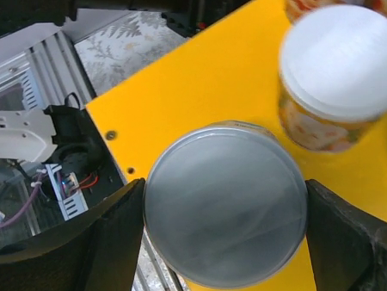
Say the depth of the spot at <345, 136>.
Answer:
Its depth is about 18.9 cm.
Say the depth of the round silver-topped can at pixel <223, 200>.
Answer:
Its depth is about 12.8 cm.
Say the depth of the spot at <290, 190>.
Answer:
Its depth is about 12.4 cm.
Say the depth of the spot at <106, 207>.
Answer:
Its depth is about 10.7 cm.
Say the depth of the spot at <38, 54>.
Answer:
Its depth is about 74.2 cm.
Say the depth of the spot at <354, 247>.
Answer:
Its depth is about 7.7 cm.
